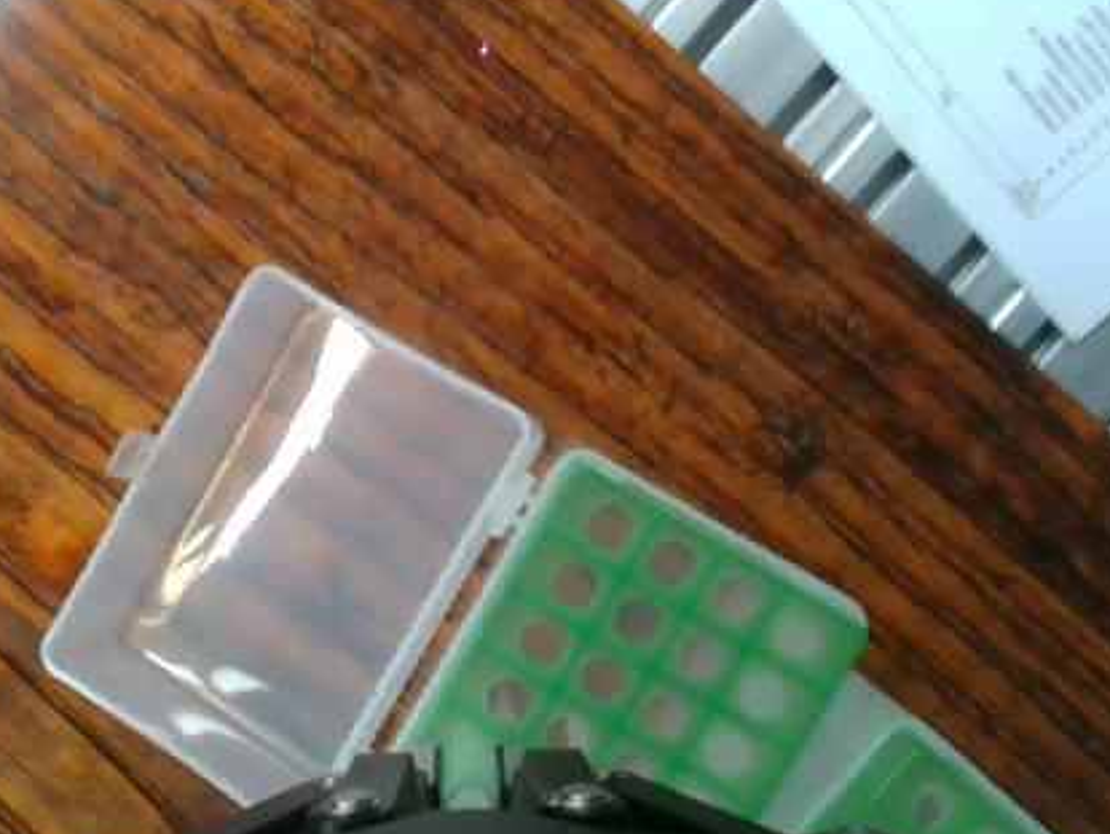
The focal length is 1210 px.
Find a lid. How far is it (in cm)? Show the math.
Position in the image: (331, 470)
Opposite edges: (152, 738), (404, 346)
Size in pixels = sqrt((404 - 152)^2 + (738 - 346)^2) = 466 px
Real size: about 16.7 cm
Distance = focal length * real size / size in pixels = 1210 * 16.7 / 466 = 43.4 cm
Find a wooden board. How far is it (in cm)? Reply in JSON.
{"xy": [419, 132], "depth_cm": 41.9}
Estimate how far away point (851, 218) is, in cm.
42.4
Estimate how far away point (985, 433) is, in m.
0.432
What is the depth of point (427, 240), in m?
0.422
